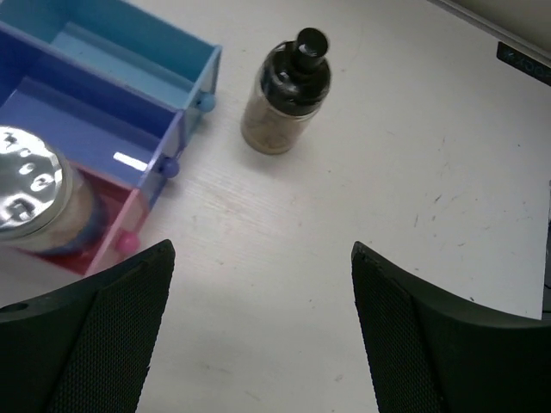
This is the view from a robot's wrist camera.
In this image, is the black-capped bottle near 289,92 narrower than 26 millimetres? no
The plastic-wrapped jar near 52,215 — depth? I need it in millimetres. 171 millimetres
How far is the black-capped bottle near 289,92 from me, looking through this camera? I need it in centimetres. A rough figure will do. 26 centimetres
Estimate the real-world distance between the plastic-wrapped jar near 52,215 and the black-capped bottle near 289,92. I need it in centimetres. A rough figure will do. 18 centimetres
